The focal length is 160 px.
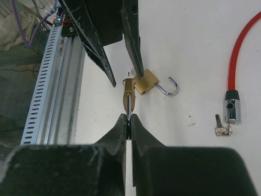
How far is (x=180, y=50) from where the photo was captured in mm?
370

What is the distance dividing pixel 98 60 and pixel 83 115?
0.157 metres

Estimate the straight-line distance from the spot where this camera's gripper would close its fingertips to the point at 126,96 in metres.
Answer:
0.025

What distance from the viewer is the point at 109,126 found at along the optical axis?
1.057 feet

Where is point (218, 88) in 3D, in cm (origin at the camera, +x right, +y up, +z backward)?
(17.5, 2.1, -31.6)

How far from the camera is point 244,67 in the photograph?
32.5 cm

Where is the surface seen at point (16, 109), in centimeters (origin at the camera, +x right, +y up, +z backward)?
(-96.5, -8.1, -132.2)

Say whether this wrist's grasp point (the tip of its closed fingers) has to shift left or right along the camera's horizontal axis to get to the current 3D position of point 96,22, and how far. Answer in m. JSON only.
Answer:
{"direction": "left", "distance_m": 0.044}

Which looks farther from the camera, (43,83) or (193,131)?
(43,83)

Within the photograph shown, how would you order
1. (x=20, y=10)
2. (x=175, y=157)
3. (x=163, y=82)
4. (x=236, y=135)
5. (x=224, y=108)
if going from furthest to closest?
(x=20, y=10) > (x=163, y=82) > (x=224, y=108) > (x=236, y=135) > (x=175, y=157)

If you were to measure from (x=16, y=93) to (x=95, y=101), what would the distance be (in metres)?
1.399

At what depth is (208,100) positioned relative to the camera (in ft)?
1.018

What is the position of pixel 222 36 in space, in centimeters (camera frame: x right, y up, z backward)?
(21.2, 14.5, -36.6)

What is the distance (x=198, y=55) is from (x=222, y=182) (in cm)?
37.1

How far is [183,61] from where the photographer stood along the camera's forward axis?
1.167 feet

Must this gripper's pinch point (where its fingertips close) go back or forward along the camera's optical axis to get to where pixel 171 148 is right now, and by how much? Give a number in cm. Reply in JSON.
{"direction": "back", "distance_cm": 11.5}

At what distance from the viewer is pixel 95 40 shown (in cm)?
18.7

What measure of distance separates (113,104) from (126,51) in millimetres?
144

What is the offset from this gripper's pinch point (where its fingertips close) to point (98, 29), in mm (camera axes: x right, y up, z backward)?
(-43, 114, -68)

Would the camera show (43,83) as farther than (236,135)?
Yes

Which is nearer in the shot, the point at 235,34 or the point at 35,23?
the point at 235,34

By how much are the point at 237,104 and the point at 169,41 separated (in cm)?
20.7

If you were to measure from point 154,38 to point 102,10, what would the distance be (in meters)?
0.225

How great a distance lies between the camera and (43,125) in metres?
0.352

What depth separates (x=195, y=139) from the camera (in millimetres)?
285

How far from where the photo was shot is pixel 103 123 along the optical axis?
32.7cm

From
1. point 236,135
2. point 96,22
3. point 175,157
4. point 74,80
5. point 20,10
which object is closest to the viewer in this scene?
point 175,157
